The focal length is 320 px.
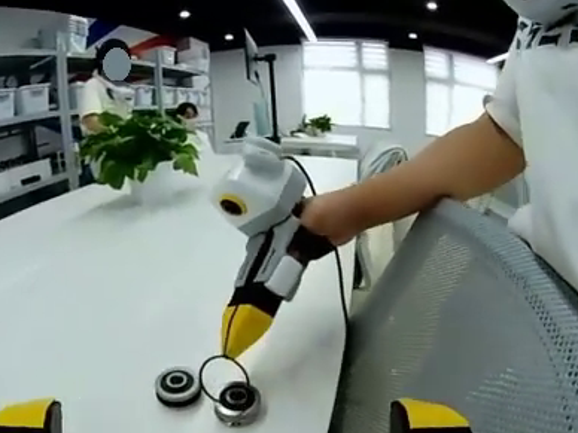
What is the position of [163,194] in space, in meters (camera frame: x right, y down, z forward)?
(-0.384, -0.076, 0.918)

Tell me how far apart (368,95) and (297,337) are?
18.826 feet

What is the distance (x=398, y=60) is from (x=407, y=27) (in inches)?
28.25

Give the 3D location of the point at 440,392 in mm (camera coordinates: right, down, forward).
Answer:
(112, 116, 178)

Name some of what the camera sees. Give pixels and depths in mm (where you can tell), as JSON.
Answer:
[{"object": "potted plant", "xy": [131, 145], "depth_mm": 803}, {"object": "thin black rubber ring", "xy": [221, 377]}, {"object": "mesh chair", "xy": [469, 345]}]

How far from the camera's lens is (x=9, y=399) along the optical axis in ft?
0.614

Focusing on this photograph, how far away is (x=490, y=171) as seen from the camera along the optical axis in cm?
30.0

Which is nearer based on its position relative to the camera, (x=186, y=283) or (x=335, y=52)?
(x=186, y=283)

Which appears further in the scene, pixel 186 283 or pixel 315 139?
pixel 315 139

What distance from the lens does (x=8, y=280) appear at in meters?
0.417

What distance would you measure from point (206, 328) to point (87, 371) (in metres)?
0.153

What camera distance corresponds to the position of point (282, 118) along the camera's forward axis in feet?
18.548

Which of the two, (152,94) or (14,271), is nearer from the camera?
(14,271)

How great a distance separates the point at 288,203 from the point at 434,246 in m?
0.158

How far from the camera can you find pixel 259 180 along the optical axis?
0.275 metres

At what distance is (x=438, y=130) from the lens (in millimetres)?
5225

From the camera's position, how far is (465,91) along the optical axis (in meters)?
4.908

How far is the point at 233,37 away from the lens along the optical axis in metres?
5.161
